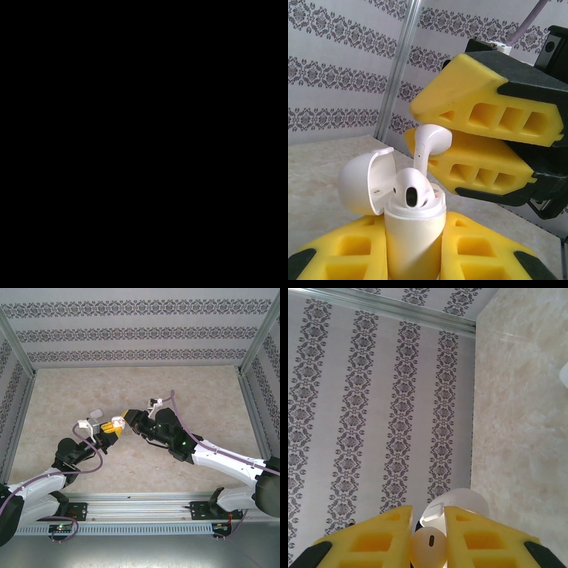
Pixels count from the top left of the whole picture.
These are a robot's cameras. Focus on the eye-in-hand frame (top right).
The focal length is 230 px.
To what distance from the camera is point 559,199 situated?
0.462 feet

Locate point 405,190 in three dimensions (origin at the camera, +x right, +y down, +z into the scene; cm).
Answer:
(-0.7, 1.6, 7.1)

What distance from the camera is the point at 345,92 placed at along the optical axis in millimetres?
730

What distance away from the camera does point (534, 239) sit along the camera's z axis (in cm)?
57.7

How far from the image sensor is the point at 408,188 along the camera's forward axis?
70 mm

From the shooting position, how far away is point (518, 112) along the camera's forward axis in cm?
9.7

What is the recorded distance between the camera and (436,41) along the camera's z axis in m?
0.810

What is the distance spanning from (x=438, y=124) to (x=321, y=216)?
396mm

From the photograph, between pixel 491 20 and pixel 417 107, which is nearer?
pixel 417 107

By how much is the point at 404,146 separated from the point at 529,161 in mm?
811

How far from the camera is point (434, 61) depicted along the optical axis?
2.696ft

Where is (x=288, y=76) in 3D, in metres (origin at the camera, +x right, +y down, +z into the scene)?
(-0.352, -0.162, 0.554)

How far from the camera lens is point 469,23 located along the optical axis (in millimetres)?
750

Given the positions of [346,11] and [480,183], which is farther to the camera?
[346,11]

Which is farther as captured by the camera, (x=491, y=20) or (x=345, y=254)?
(x=491, y=20)

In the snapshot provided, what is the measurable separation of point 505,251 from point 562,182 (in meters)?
0.073

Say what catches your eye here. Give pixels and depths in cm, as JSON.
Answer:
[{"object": "upright white charging case", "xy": [413, 233], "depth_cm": 6.9}]

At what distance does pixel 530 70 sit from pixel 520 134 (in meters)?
0.030
